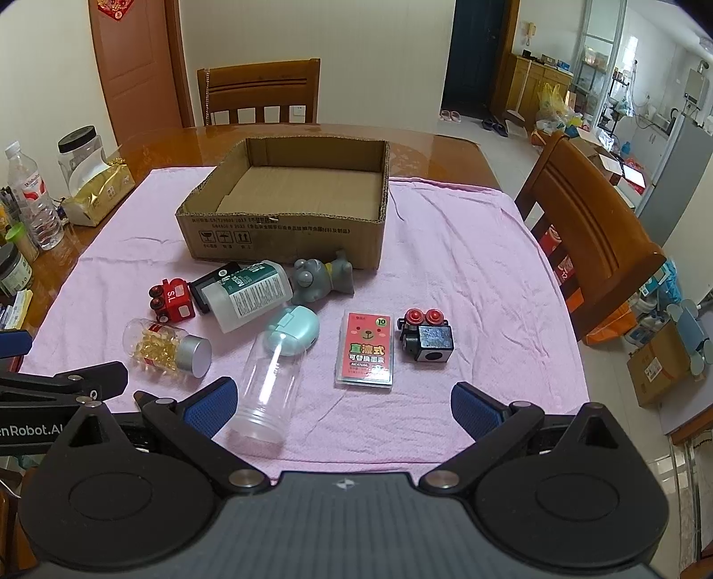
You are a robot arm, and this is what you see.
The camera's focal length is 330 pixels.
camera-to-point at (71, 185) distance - 414 mm
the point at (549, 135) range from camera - 2684 mm
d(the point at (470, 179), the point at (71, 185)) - 752 mm
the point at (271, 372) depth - 309 mm
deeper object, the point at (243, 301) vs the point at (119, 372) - the point at (243, 301)
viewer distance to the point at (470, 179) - 580 mm
